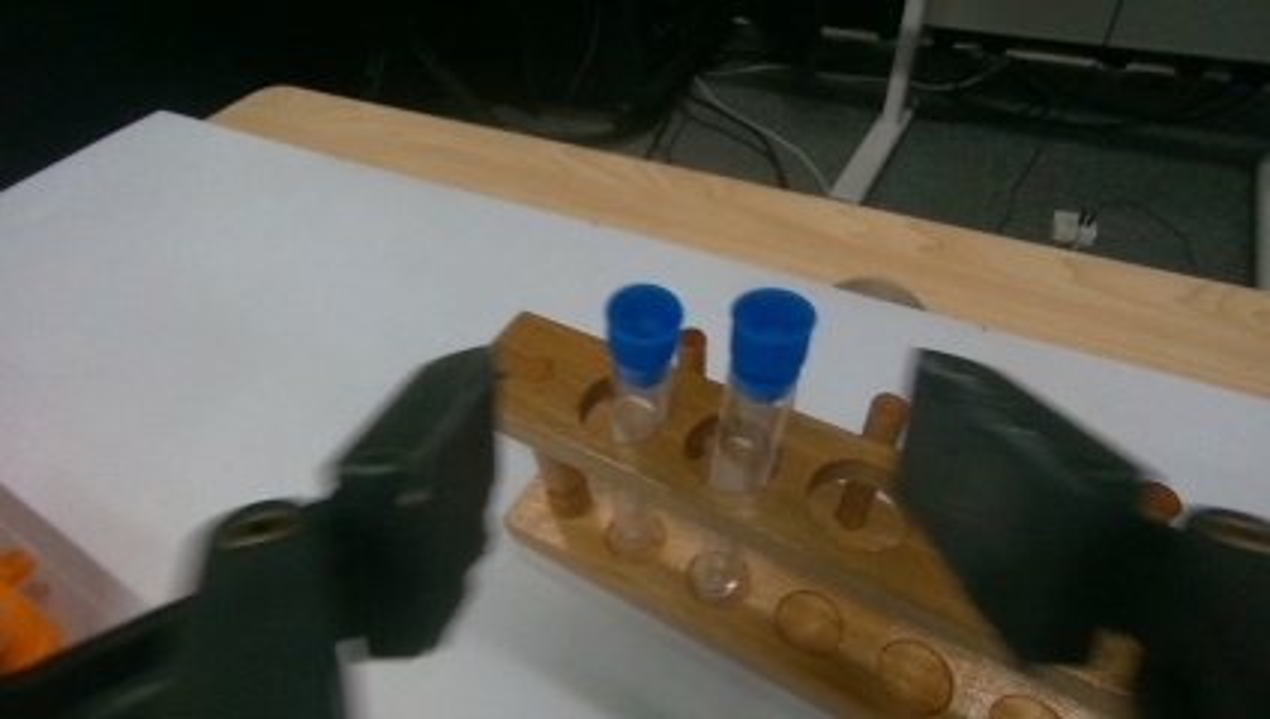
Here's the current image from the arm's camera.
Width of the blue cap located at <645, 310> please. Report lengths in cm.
1.4 centimetres.
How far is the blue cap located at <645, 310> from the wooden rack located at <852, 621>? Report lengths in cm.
12.2 centimetres.
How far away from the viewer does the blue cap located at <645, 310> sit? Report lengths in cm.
13.6 centimetres.
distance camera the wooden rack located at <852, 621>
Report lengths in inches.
7.6 inches.
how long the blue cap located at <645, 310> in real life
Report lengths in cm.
2.2 centimetres.
